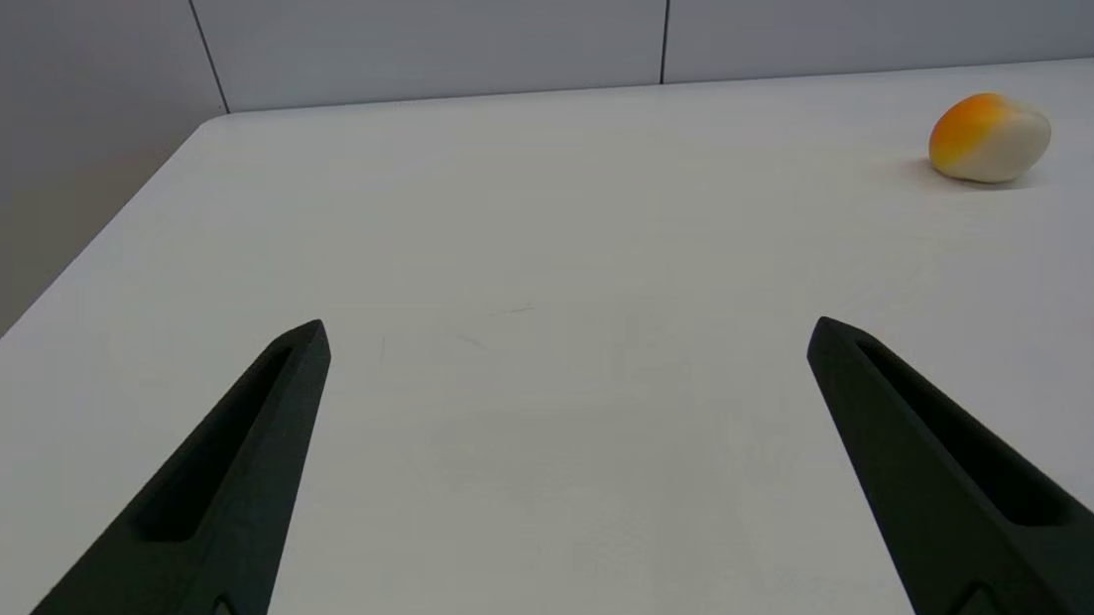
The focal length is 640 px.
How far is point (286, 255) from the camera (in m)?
0.391
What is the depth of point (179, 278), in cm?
38.0
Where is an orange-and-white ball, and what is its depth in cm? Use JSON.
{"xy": [989, 140], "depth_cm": 39.4}
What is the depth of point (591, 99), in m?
0.575
